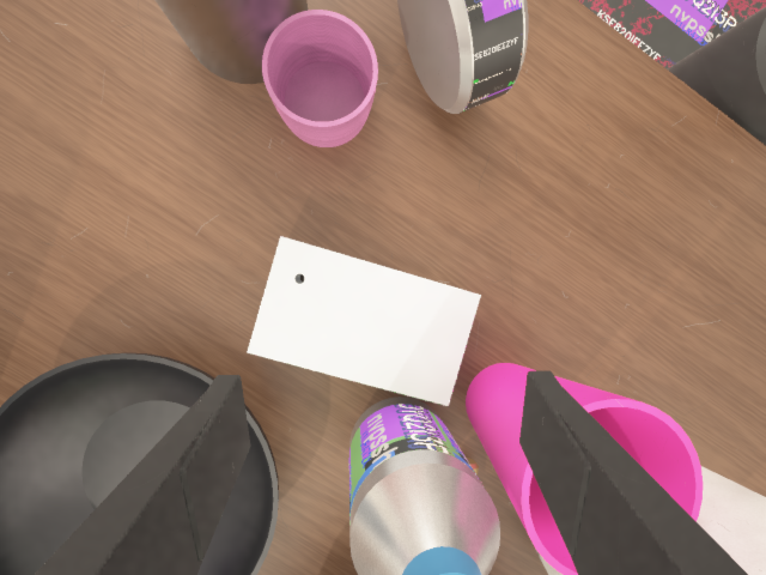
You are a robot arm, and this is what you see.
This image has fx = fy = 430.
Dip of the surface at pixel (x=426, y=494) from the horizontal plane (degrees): 55°
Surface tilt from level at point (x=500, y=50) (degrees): 49°
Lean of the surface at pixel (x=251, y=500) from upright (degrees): 51°
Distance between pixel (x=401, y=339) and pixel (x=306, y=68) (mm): 170 mm
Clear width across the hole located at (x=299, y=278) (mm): 6 mm
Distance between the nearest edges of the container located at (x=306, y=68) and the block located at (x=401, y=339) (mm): 57 mm
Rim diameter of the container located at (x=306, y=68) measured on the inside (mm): 53 mm
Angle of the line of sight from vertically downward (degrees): 5°
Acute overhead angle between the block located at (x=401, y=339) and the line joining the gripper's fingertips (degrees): 17°
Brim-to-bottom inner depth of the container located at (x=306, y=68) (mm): 43 mm
